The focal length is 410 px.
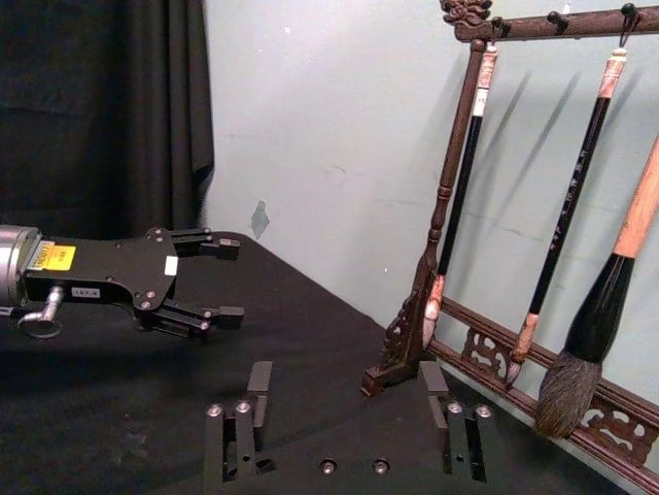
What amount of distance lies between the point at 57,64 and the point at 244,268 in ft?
1.860

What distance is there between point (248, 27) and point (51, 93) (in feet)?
1.363

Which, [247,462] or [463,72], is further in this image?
[463,72]

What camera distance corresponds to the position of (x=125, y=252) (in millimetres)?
301

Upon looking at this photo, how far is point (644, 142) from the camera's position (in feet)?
0.957

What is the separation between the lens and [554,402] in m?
0.275

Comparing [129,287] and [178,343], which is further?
[178,343]

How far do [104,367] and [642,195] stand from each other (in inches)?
17.80

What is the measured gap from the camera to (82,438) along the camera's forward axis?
12.16 inches

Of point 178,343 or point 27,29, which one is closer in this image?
point 178,343

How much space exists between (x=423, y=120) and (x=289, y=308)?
0.953ft

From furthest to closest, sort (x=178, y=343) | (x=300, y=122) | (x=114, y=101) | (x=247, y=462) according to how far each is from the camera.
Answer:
(x=114, y=101), (x=300, y=122), (x=178, y=343), (x=247, y=462)

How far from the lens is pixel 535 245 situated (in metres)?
0.364

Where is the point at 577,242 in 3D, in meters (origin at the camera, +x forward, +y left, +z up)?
(0.335, -0.208, 0.004)

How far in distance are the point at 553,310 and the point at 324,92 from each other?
412 millimetres

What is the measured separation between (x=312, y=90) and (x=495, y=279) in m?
0.386

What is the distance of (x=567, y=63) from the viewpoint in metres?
0.325

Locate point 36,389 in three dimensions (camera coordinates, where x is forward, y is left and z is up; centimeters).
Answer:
(35.1, 25.4, -12.4)

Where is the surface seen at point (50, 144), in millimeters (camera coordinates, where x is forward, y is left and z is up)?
(816, 561, 209)

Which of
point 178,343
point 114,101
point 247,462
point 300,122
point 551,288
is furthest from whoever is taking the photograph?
point 114,101

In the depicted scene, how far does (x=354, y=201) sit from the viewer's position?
55.5cm

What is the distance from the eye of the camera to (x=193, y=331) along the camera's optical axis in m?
0.285

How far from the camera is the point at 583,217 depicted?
32.9cm
